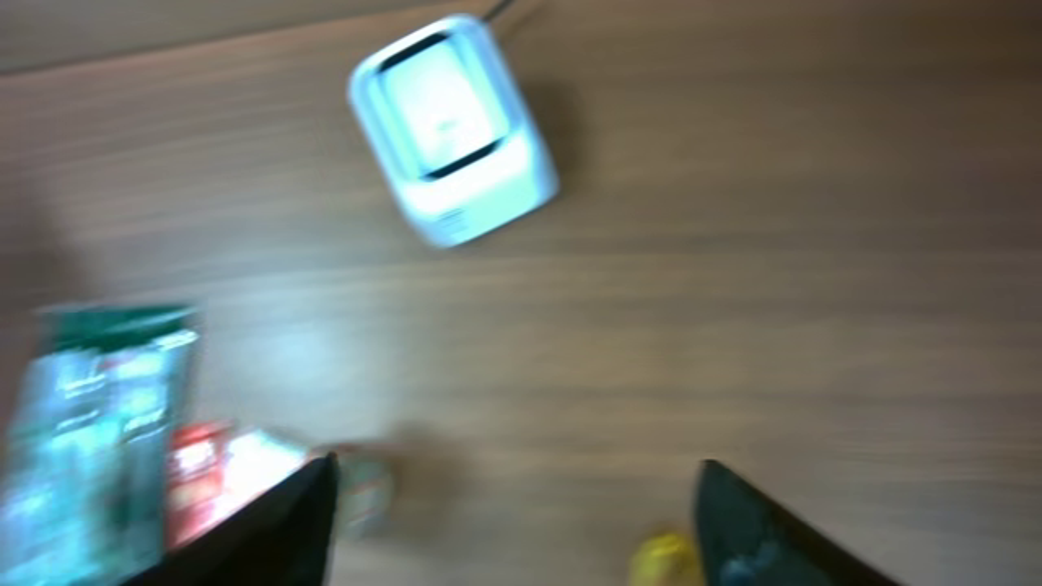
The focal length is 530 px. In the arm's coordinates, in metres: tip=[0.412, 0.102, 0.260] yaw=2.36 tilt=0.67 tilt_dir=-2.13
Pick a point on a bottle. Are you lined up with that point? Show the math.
Bottle: at (666, 560)
Spot straight below the gripper: (586, 429)
Offset right in the picture: about 0.048 m
Offset up in the picture: about -0.078 m
Picture right, in the arm's axes = (cos(yaw), sin(yaw)) = (cos(2.36), sin(2.36)) = (-0.710, 0.704)
Picture up, in the arm's axes = (-sin(yaw), cos(yaw)) = (-0.704, -0.710)
Move = offset right * picture right + offset up * picture up = 0.048 * (-0.710, 0.704) + (-0.078) * (-0.704, -0.710) = (0.021, 0.089) m
Target = tip + move = (0.412, 0.102) + (0.021, 0.089) = (0.433, 0.191) m
Length of the move = sqrt(0.021^2 + 0.089^2) = 0.091 m
Lined up (within 0.02 m)? 0.091 >= 0.02, so no
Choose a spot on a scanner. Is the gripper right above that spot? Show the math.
Scanner: at (453, 132)
Spot straight below the gripper: (586, 429)
Offset right in the picture: about -0.078 m
Offset up in the picture: about 0.190 m
Picture right, in the arm's axes = (cos(yaw), sin(yaw)) = (cos(2.36), sin(2.36)) = (-0.710, 0.704)
Picture up, in the arm's axes = (-sin(yaw), cos(yaw)) = (-0.704, -0.710)
Move = offset right * picture right + offset up * picture up = -0.078 * (-0.710, 0.704) + 0.190 * (-0.704, -0.710) = (-0.078, -0.190) m
Target = tip + move = (0.412, 0.102) + (-0.078, -0.190) = (0.334, -0.088) m
Length of the move = sqrt((-0.078)^2 + (-0.190)^2) = 0.205 m
Lined up (within 0.02 m)? 0.205 >= 0.02, so no
